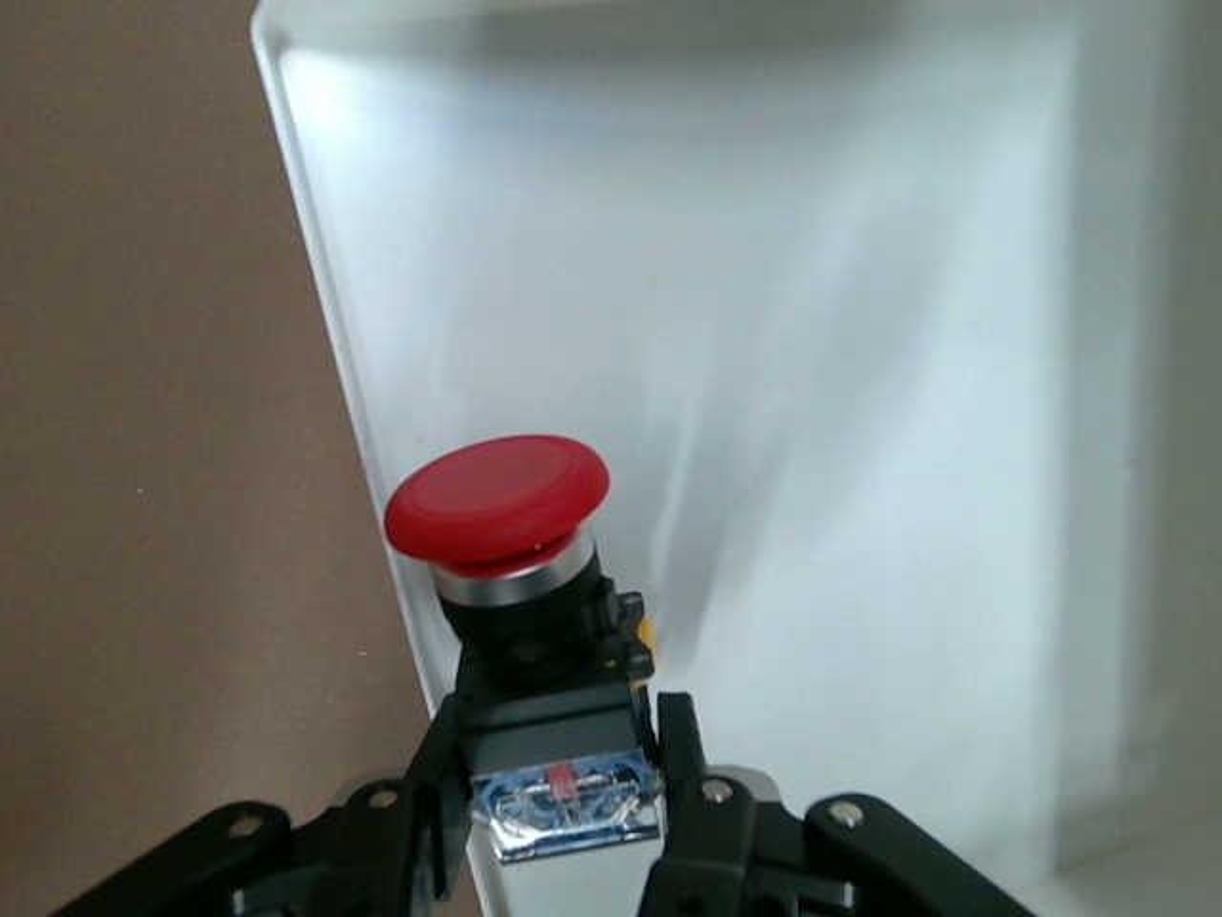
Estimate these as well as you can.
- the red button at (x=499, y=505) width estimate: 4.2 centimeters.
